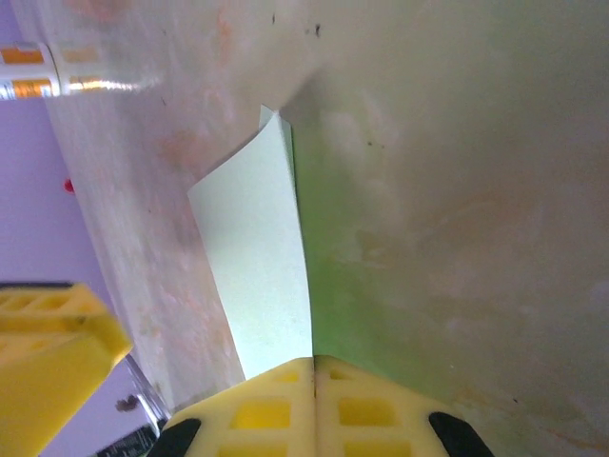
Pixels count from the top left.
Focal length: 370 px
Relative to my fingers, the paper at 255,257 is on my left.
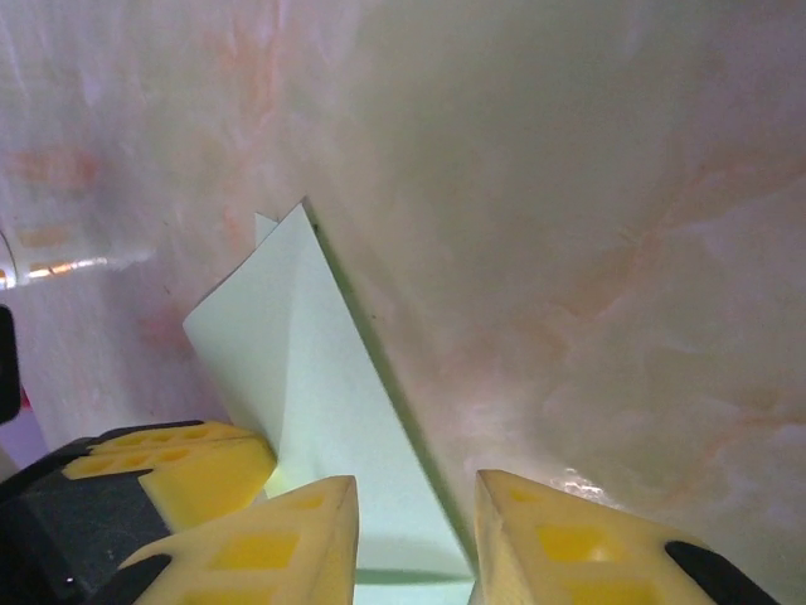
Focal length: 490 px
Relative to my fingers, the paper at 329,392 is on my left.
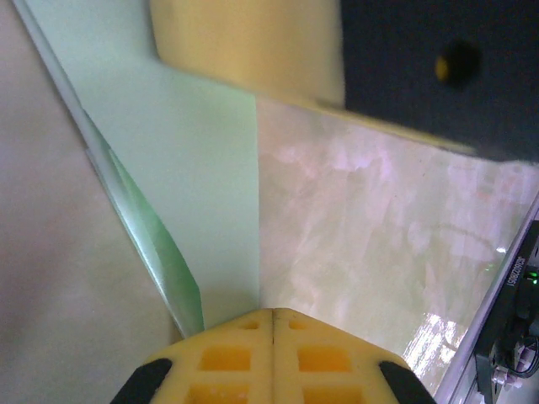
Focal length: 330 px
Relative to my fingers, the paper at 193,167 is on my left.
